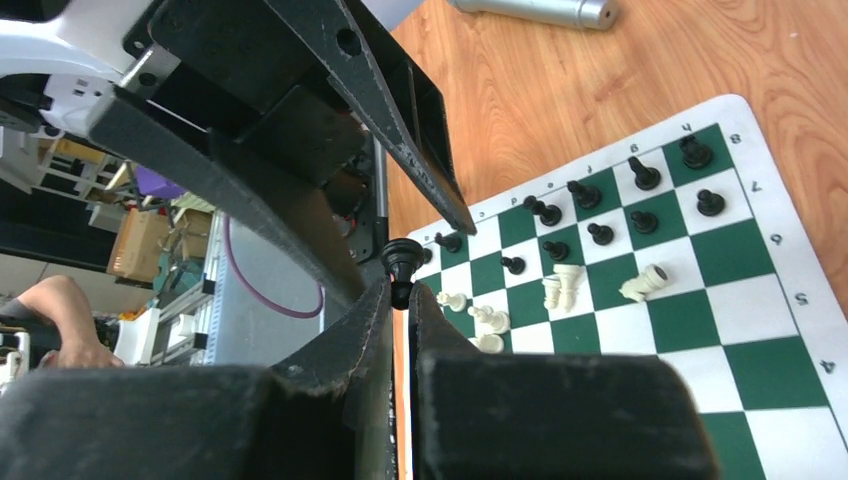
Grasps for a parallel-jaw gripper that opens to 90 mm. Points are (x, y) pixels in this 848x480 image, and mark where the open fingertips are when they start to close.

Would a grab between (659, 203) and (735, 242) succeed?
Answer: No

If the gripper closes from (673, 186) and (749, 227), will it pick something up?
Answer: Yes

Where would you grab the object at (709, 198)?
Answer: [[689, 191], [731, 217]]

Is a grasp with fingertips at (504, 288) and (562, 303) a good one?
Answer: No

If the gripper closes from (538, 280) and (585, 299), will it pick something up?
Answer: Yes

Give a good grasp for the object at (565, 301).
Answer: [[538, 278], [586, 295]]

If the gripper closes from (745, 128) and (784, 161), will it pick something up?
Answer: No

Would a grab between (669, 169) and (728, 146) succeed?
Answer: Yes

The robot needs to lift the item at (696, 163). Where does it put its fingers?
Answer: [[686, 132], [702, 180]]

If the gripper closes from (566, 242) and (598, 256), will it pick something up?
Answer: No

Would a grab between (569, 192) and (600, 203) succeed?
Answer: Yes

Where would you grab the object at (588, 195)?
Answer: [[572, 224], [602, 167]]

